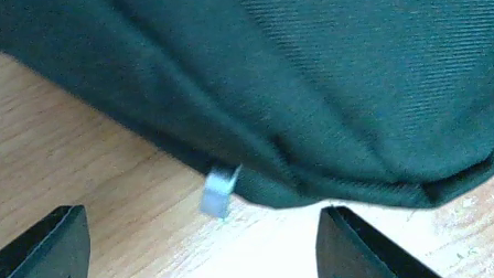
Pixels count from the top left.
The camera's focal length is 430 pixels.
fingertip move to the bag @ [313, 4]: right 0.8 in / up 2.0 in / forward 0.2 in
